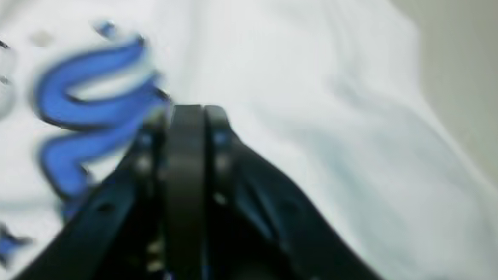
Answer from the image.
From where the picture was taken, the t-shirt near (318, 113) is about 260mm away.
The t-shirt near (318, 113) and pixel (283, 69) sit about 32mm from each other.
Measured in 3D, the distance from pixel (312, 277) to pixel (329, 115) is 199mm.
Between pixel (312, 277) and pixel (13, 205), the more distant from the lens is pixel (13, 205).
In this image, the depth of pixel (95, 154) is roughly 231mm.
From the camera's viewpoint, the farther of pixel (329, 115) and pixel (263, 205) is pixel (329, 115).
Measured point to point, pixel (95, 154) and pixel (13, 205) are 45mm apart.
